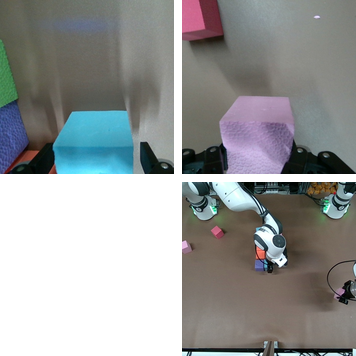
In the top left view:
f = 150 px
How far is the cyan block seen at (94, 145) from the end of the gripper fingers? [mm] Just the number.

58

